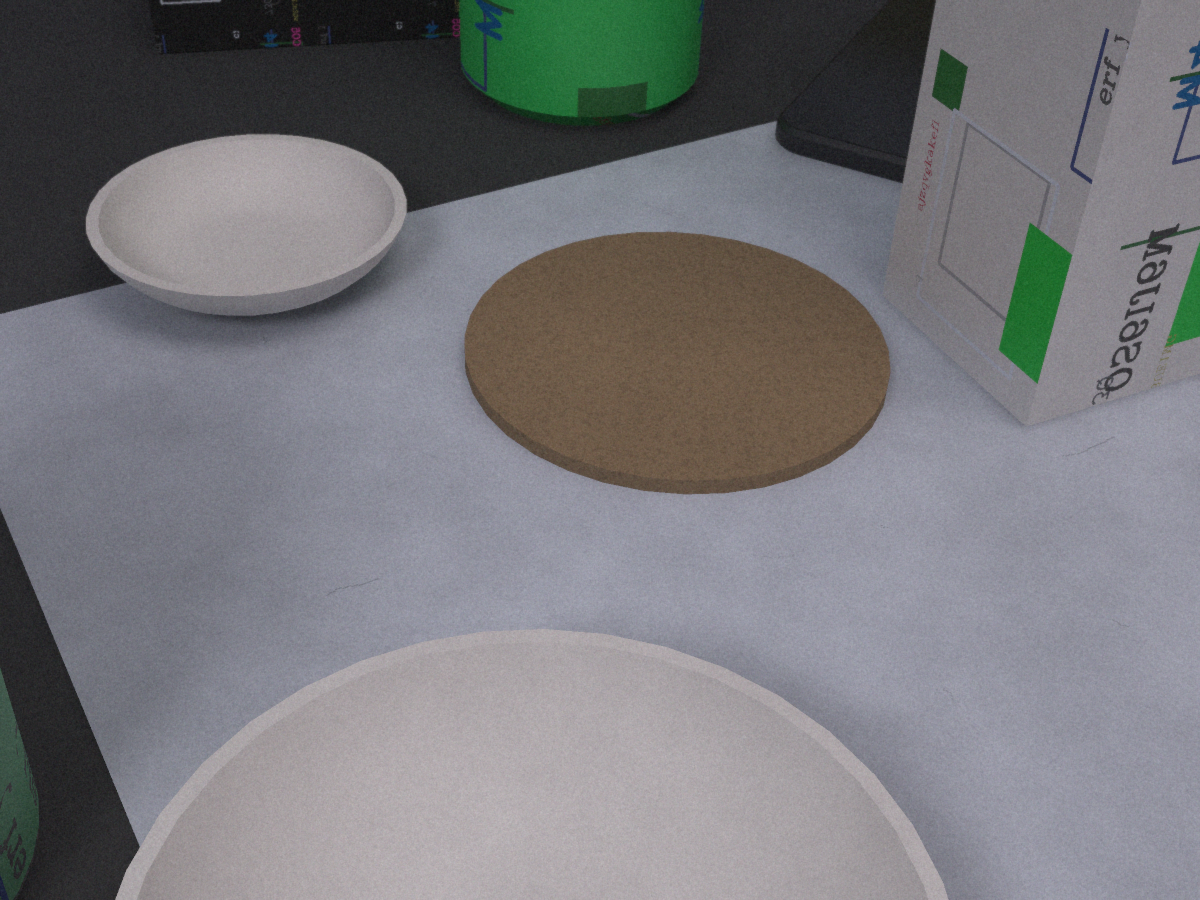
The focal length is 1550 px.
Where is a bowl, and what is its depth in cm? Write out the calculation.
Position in the image: (247, 222)
Edge pixels: (87, 234), (404, 216)
Span in the image = √((404 − 87)² + (234 − 216)²) = 318 px
Actual span ≈ 7.8 cm
Distance = focal length × actual span / span in the image = 1550 × 7.8 / 318 = 38.0 cm
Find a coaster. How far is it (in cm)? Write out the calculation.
Position in the image: (676, 362)
Edge pixels: (465, 363), (889, 363)
Span in the image = 889 − 465 = 424 px
Actual span ≈ 10.2 cm
Distance = focal length × actual span / span in the image = 1550 × 10.2 / 424 = 37.3 cm
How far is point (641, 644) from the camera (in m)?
0.261
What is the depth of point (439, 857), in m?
0.257
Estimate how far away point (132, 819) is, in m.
0.268
